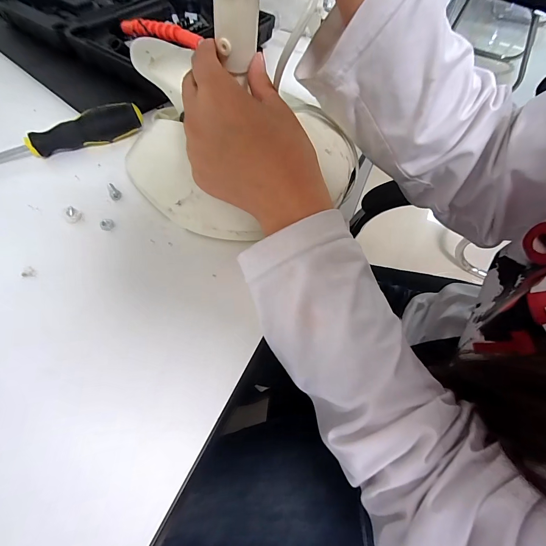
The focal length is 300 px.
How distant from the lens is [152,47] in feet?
0.829

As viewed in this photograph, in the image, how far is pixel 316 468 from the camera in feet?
1.082

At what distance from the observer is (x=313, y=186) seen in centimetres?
18.3

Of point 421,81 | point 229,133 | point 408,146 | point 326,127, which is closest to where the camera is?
point 229,133

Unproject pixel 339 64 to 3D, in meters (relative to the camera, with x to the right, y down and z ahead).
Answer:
(0.048, -0.151, 0.215)

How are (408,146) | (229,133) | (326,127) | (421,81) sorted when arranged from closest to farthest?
(229,133) < (421,81) < (408,146) < (326,127)

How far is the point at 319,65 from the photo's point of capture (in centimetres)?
24.9

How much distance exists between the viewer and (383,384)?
0.555ft

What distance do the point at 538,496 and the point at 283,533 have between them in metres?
0.258

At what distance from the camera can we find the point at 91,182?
28.0cm

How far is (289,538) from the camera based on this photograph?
294 millimetres

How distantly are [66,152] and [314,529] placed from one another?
450 millimetres

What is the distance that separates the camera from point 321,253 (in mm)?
179

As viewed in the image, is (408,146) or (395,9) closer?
(395,9)

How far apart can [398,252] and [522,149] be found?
3.435ft

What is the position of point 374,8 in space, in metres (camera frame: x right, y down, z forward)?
(0.064, -0.168, 0.188)

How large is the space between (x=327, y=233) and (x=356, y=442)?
4.96 inches

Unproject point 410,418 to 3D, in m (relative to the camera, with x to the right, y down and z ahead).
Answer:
(0.078, 0.082, 0.168)

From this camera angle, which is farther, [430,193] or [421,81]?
[430,193]

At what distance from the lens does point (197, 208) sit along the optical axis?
0.779 ft

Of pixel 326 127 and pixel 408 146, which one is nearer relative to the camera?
pixel 408 146

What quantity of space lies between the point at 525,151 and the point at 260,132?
0.186 meters

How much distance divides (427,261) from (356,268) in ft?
3.721
